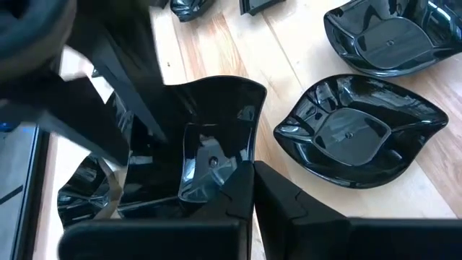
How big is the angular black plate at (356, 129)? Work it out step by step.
Real size ≈ 8.6 cm
Edge pixels: (311, 87), (407, 167)
Size in the image = √((407 − 311)² + (167 − 87)²) = 125 px
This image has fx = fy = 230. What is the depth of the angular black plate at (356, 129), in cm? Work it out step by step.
Distance = focal length × real size / size in the image = 230 × 8.6 / 125 = 15.8 cm
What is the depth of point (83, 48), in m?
0.123
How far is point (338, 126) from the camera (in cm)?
18.0
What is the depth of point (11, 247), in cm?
34.8
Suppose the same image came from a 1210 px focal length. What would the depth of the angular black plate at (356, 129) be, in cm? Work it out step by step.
Distance = focal length × real size / size in the image = 1210 × 8.6 / 125 = 83.2 cm
